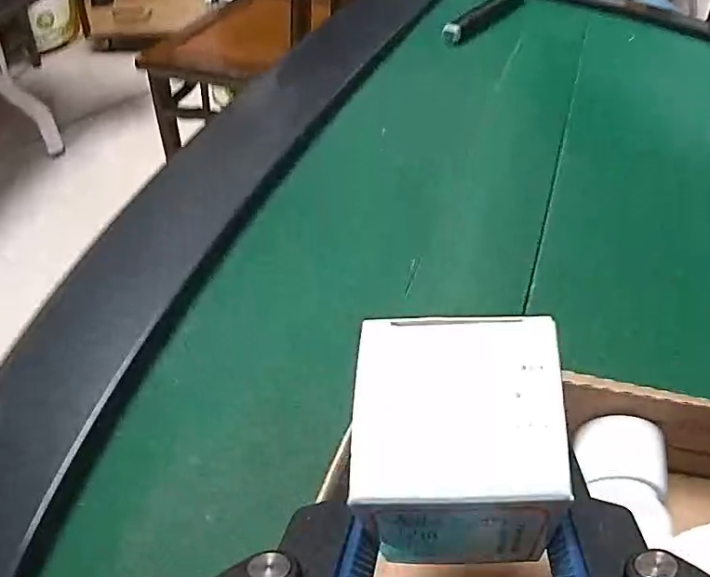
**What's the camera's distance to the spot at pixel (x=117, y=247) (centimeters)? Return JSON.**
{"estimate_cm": 25.1}

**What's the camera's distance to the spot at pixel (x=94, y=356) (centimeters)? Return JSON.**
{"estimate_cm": 20.9}

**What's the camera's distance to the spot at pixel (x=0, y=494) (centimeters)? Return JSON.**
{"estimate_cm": 17.0}

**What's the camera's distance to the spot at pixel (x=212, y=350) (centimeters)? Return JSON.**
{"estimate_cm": 21.6}

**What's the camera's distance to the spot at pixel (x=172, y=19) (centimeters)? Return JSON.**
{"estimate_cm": 198.9}

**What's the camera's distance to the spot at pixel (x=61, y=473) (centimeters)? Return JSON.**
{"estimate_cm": 17.5}

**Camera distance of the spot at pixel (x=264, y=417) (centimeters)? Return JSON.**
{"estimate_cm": 19.6}

